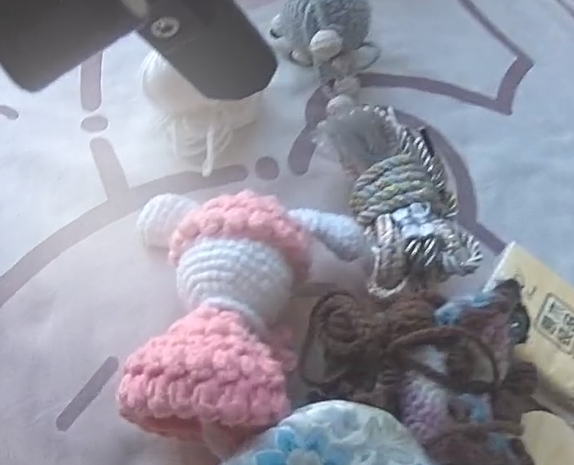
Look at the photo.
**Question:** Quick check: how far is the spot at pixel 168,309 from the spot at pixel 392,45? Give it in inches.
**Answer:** 8.7

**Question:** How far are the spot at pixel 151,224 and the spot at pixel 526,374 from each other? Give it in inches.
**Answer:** 6.5

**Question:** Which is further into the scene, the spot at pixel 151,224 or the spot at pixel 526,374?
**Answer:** spot at pixel 151,224

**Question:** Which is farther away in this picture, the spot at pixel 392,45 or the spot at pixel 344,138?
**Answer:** spot at pixel 392,45

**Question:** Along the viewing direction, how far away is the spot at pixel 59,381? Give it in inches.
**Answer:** 9.0

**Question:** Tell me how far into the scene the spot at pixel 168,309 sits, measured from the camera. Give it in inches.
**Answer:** 9.9

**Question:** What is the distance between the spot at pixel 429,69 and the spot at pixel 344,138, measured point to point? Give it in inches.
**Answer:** 4.9

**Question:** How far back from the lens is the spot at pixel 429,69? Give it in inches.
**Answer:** 14.2

